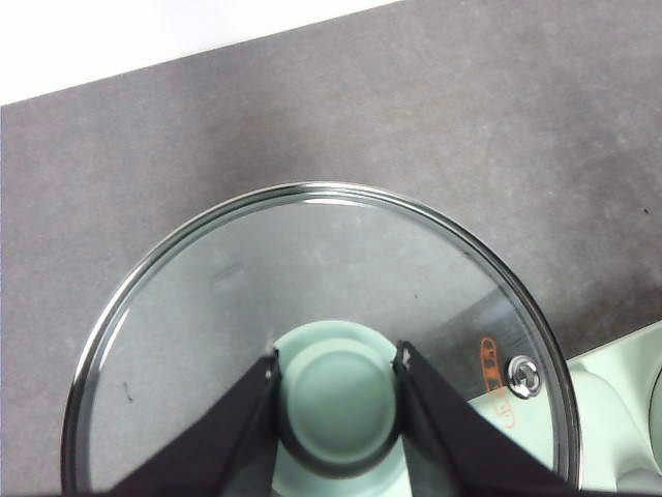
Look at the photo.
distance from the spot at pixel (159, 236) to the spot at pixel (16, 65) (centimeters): 18
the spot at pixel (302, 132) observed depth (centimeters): 43
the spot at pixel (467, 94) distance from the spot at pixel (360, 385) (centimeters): 41
